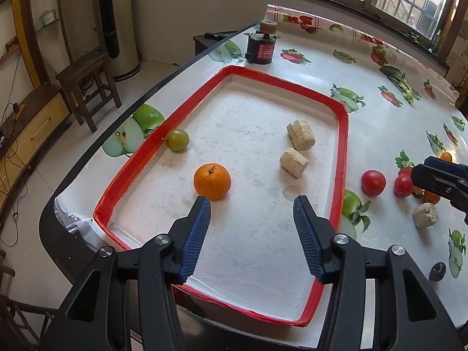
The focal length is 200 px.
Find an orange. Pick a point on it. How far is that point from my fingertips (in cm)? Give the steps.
Where the fingertips would meet: at (251, 201), depth ≈ 13.1 cm
Orange: at (211, 181), depth ≈ 17.7 cm
Ahead = object depth − fingertip depth = 17.7 − 13.1 = 4.6 cm
Right of the fingertips ≈ -3.5 cm
Down from the fingertips ≈ -0.5 cm
Total distance = √(ahead² + right² + down²) = √(4.6² + (-3.5)² + (-0.5)²) = 5.8 cm
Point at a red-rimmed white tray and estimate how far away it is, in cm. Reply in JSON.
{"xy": [251, 268], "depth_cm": 15.5}
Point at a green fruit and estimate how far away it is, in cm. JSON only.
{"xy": [176, 138], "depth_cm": 21.4}
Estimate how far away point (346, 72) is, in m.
0.448
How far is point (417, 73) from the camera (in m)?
0.533
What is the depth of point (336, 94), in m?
0.365
